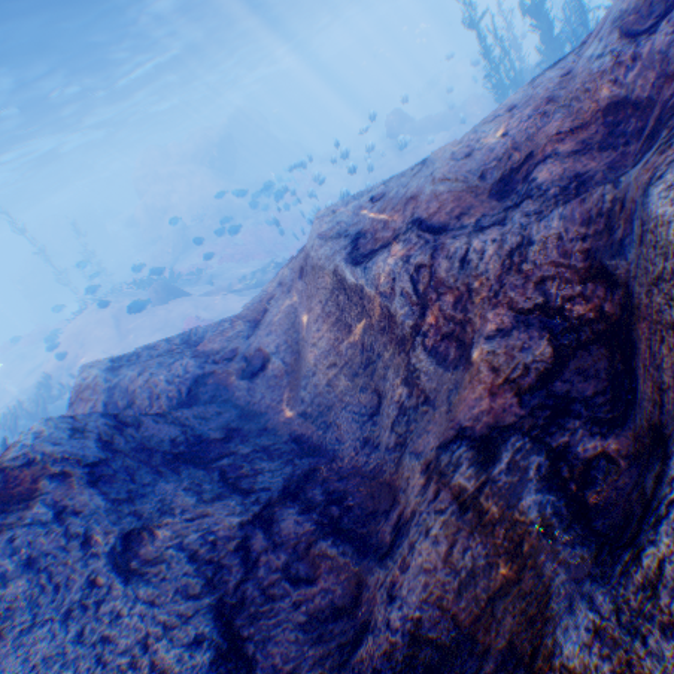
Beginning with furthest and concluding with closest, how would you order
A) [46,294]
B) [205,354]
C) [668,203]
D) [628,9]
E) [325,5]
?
[46,294] > [325,5] > [205,354] > [628,9] > [668,203]

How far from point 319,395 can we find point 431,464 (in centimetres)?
163

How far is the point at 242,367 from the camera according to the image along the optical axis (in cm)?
564

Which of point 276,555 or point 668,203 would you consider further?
point 276,555

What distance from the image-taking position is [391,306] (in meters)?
4.09

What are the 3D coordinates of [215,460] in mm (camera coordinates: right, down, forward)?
(-1076, 1083, 4428)

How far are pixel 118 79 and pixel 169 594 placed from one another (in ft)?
105

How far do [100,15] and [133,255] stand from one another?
2649 centimetres

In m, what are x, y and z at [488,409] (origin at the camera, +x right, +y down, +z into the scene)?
(0.96, 0.45, 3.01)

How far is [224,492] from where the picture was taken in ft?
13.2

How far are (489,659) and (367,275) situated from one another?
2926 mm

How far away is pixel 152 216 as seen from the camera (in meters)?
36.3

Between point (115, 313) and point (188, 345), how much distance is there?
653 inches

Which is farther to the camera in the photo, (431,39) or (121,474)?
(431,39)

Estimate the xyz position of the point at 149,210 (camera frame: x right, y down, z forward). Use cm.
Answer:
(-1411, -966, 3631)

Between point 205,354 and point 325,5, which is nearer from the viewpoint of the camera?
point 205,354

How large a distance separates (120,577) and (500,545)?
8.28ft

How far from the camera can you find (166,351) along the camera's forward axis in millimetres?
6860

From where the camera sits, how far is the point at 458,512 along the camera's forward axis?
2828 millimetres

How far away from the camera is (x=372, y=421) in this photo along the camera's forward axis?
4223mm

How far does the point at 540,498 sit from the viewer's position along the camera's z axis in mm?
2553

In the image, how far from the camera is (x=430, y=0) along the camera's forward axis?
74990 mm

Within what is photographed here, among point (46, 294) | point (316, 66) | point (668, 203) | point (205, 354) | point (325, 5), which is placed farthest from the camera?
point (316, 66)
